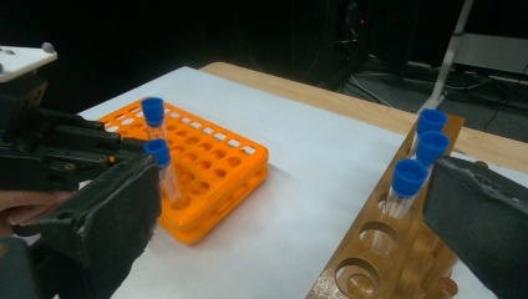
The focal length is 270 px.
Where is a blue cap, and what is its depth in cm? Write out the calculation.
Pixel: (411, 173)
Edges: (399, 195), (416, 161)
Span in the image = √((416 − 399)² + (195 − 161)²) = 38 px
Real span ≈ 2.1 cm
Distance = focal length × real span ÷ span in the image = 270 × 2.1 ÷ 38 = 14.9 cm
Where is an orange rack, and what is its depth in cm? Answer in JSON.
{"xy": [218, 160], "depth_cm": 28.6}
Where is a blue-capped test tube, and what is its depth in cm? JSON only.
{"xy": [156, 147], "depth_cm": 19.9}
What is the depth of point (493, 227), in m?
0.07
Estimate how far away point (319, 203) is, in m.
0.29
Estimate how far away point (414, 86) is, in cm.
174.6
